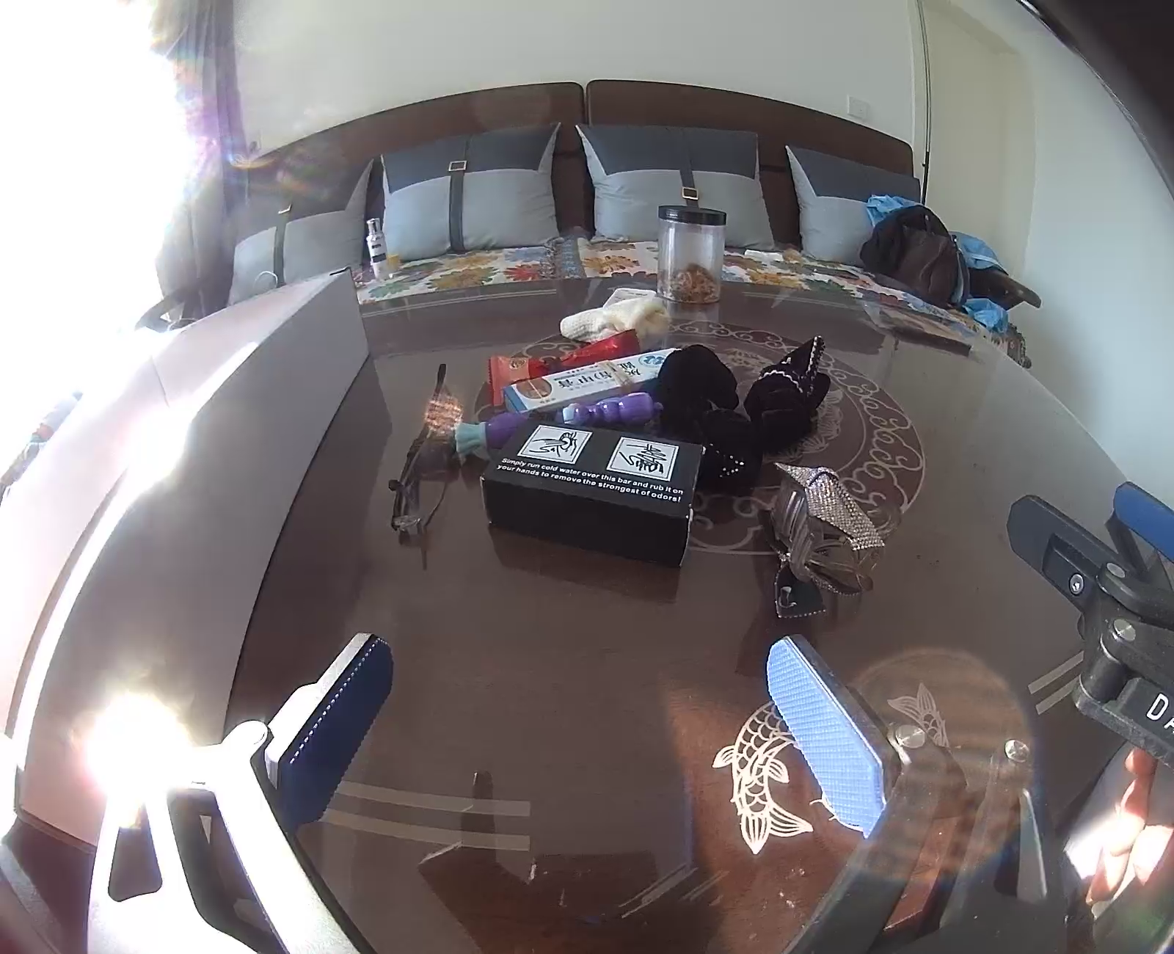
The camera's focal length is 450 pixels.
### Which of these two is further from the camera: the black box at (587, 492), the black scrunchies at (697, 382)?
the black scrunchies

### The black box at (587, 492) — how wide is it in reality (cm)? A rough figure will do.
~6 centimetres

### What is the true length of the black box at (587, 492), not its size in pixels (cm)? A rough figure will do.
~10 centimetres

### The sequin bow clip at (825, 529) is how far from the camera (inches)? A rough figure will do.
~6 inches

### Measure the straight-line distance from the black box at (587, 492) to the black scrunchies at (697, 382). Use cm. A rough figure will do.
~12 centimetres

